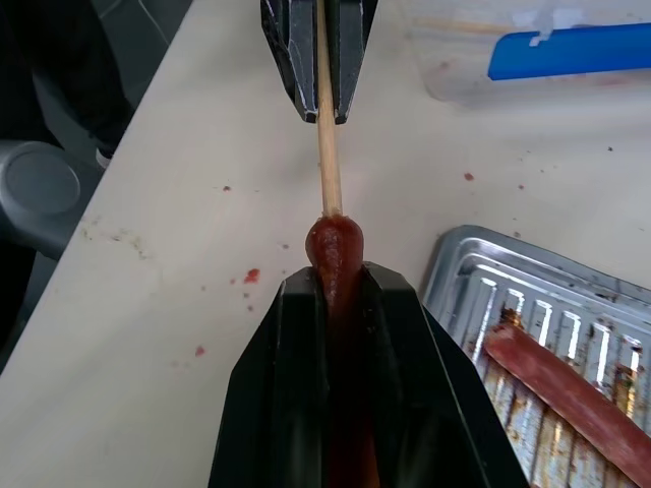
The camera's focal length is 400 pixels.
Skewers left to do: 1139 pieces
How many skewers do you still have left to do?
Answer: 1139 pieces
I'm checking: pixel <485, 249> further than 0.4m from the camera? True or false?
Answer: False
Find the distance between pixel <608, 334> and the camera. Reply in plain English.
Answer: From where the picture was taken, pixel <608, 334> is about 0.169m away.
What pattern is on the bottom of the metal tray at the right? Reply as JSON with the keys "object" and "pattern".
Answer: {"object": "metal tray", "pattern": "raised parallel ridges"}
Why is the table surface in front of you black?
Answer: It isn't black; it's whitish.
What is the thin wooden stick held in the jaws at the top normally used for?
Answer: It is normally used to hold food for cooking or eating.
